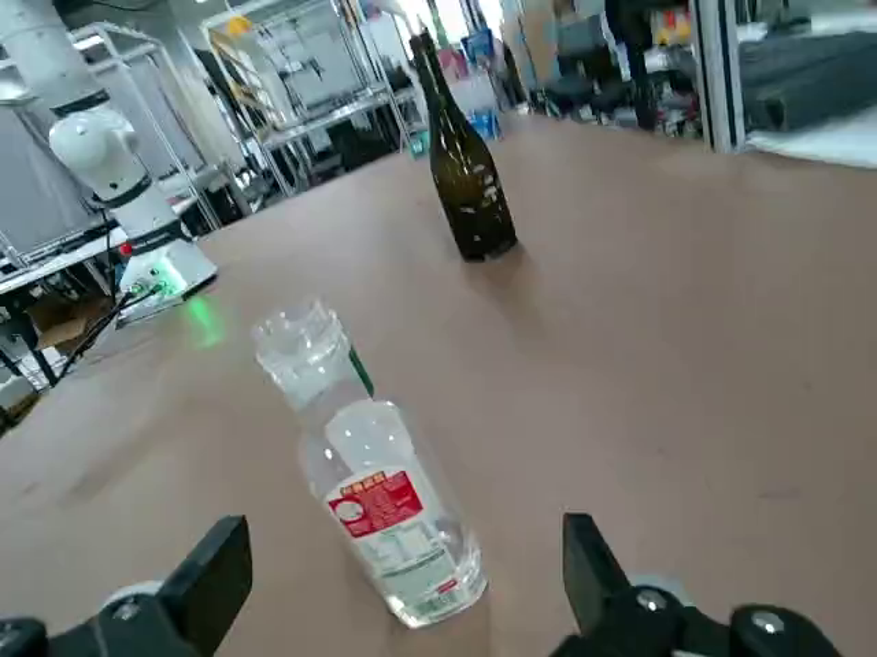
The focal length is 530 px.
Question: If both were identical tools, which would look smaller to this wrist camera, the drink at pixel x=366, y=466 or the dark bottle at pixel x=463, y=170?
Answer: the dark bottle

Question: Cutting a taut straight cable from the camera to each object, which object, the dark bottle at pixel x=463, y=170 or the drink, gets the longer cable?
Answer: the dark bottle

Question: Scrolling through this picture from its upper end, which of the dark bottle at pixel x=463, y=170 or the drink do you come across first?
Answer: the dark bottle

